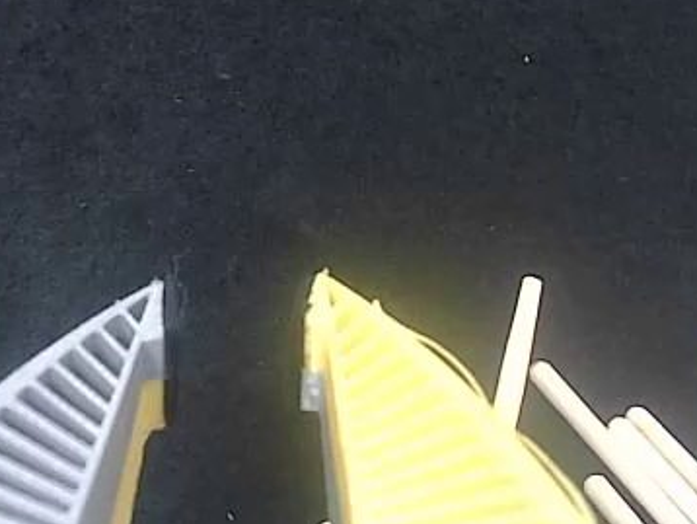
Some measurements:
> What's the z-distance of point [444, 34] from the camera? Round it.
Approximately 23 cm.
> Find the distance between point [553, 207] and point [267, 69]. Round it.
Approximately 8 cm.
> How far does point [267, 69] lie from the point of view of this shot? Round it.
Approximately 21 cm.
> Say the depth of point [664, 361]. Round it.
Approximately 22 cm.
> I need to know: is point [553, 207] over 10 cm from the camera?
Yep.
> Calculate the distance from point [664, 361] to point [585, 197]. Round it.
Approximately 4 cm.
